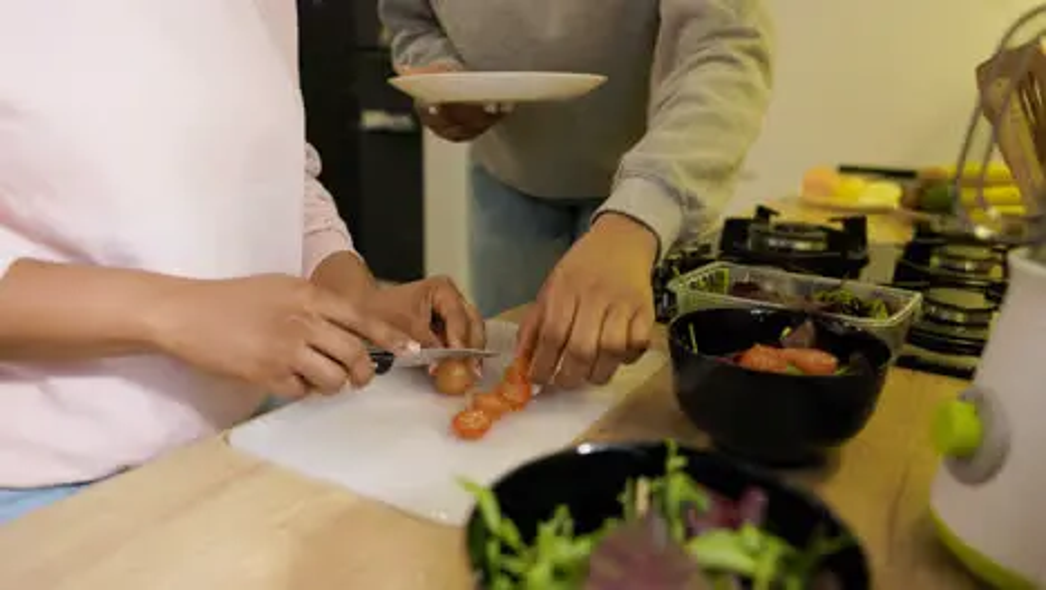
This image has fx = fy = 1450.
The direct distance between the kitchen knife at (421, 358) and the black bowl at (772, 396) works out to 30 centimeters.
The estimated distance from point (1027, 392) to the clear plastic container at (794, 287) is 45 centimeters.
Of the black bowl at (772, 396) and the kitchen knife at (421, 358), the one sitting further away is the kitchen knife.
As for point (1027, 392) and point (416, 300), the farther away is point (416, 300).
